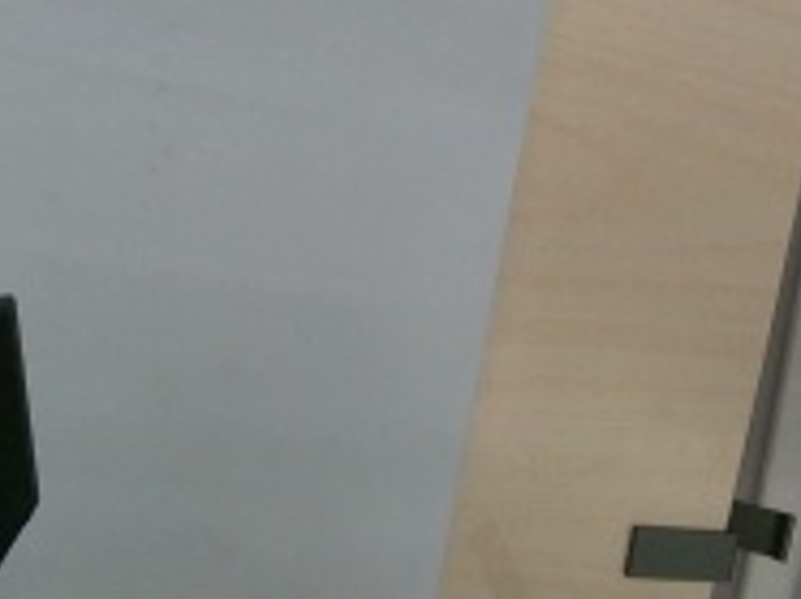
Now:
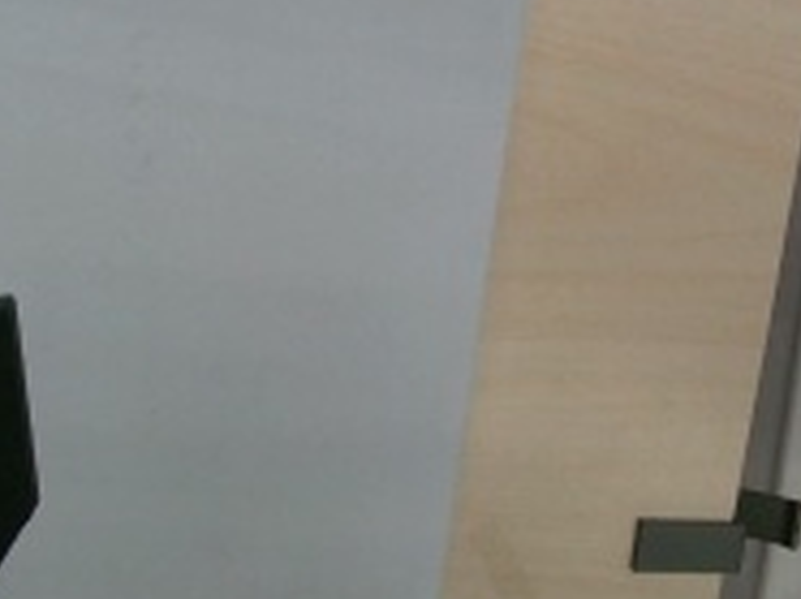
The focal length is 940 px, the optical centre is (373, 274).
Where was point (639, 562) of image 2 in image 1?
[632, 568]
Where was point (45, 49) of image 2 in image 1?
[71, 37]
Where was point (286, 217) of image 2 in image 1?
[302, 213]
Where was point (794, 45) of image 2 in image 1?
out of view
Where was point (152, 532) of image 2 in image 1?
[156, 520]
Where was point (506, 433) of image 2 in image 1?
[507, 435]
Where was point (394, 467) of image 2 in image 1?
[397, 465]
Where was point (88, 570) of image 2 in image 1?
[91, 557]
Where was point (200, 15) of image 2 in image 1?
[226, 10]
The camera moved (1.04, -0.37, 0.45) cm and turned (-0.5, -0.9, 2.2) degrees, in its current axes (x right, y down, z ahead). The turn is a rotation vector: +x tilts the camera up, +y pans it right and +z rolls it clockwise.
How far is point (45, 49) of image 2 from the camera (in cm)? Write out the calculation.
In image 1: (71, 37)
Lens distortion: small
With the camera's turn undone = (71, 37) rotated by (0.5, 0.9, -2.2) degrees = (78, 41)
Disparity in x = 78 − 45 = 33 px
Pixels from centre = 78 − 373 = -295 px
Depth = (focal length × move right − pixels from centre × move ahead) ÷ disparity = (940 × 1.04 − (-295) × 0.45) ÷ 33 = (977.6 − (-132.75)) ÷ 33 = 1110.35 ÷ 33 = 33.6 cm
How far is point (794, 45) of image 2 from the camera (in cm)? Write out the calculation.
In image 1: out of view, so can't triangulate
Depth by eye ≈ 38.7 cm
